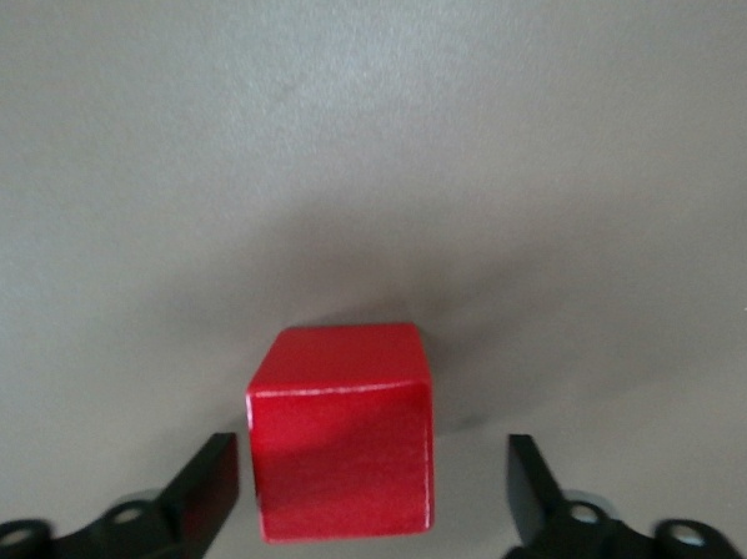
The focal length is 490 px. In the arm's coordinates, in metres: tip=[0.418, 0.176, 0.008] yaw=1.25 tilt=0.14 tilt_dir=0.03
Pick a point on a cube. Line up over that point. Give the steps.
Cube: pixel (339, 434)
Going straight down, the gripper lands at: (373, 447)
Offset right in the image ≈ -0.007 m
Offset up in the image ≈ 0.026 m
Image right, in the arm's axes = (cos(yaw), sin(yaw)) = (cos(1.25), sin(1.25)) = (0.315, 0.949)
Image up, in the arm's axes = (-sin(yaw), cos(yaw)) = (-0.949, 0.315)
Move = offset right × image right + offset up × image up = -0.007 × (0.315, 0.949) + 0.026 × (-0.949, 0.315) = (-0.027, 0.002) m
Target = tip + move = (0.418, 0.176) + (-0.027, 0.002) = (0.391, 0.178) m
Distance to move = √((-0.027)² + 0.002²) = 0.027 m
Lined up already (within 0.02 m)? 0.027 ≥ 0.02, so no
